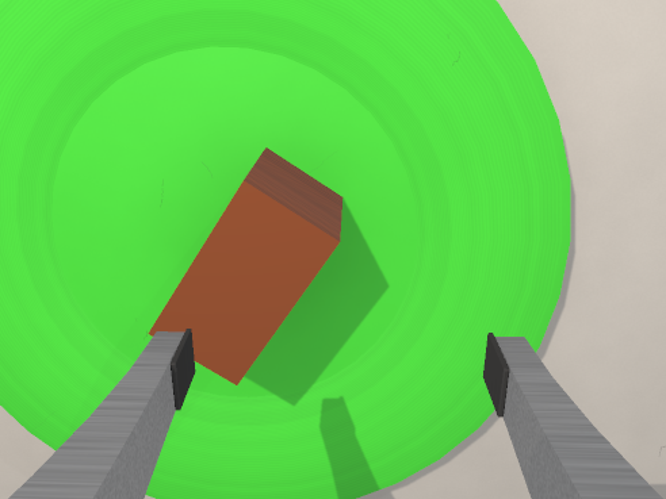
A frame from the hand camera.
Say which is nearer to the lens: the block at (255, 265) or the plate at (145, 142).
the block

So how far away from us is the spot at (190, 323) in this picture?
20.9 cm

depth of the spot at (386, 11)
21.7 cm

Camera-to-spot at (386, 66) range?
22.6 cm

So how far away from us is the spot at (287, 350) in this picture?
27.2 cm

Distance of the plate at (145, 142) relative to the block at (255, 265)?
7.9 cm

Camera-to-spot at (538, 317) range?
25.0 cm

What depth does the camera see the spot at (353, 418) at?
27.6 cm

